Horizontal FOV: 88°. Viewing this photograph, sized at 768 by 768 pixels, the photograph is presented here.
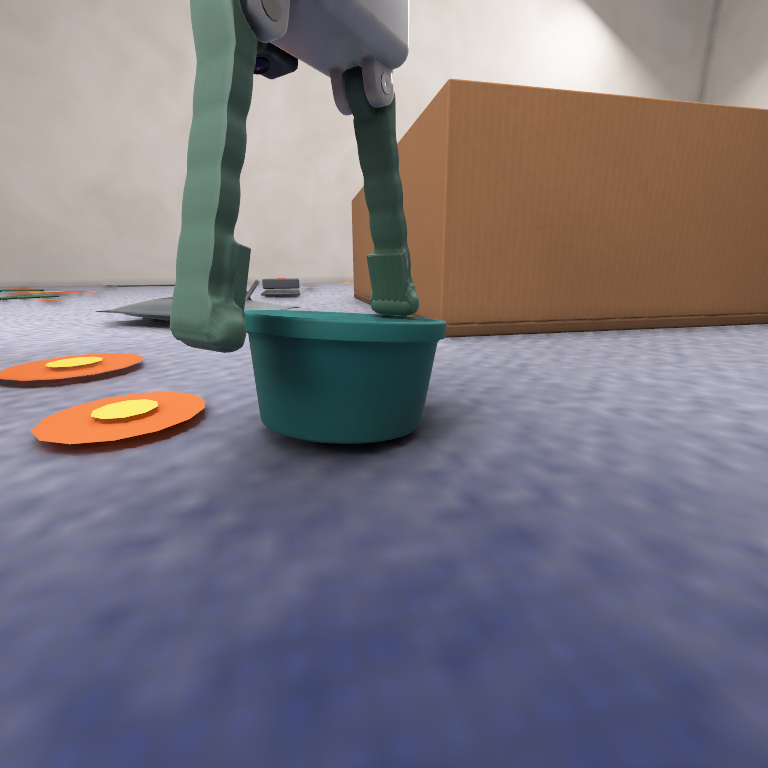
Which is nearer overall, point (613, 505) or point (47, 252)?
point (613, 505)

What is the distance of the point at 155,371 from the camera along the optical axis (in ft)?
1.200

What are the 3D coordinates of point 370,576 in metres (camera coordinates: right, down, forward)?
(-0.004, 0.058, 0.119)

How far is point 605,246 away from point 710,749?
0.592m

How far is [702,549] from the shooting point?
5.12 inches

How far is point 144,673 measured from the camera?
9.1 cm

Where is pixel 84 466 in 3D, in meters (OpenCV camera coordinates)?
(-0.143, 0.039, 0.188)

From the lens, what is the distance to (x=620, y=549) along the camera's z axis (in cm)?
13.0

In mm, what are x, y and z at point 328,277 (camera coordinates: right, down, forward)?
(-415, -796, 2947)

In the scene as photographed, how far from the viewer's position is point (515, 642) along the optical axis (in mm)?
98

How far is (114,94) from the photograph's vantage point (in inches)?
94.34

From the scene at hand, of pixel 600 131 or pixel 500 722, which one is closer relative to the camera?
pixel 500 722

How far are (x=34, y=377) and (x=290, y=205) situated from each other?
9.064 ft

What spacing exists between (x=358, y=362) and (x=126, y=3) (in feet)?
11.157

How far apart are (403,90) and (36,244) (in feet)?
8.593

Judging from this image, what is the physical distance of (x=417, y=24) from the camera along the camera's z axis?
2629 millimetres

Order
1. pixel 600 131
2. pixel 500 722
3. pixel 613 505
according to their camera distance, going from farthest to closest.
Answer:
pixel 600 131
pixel 613 505
pixel 500 722

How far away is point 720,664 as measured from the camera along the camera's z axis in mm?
92

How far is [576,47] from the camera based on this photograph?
2876 mm

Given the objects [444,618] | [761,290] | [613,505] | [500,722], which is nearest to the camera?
[500,722]

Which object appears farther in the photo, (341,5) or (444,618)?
(341,5)

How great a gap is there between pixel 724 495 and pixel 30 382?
471 millimetres

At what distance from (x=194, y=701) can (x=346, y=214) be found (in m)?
3.067
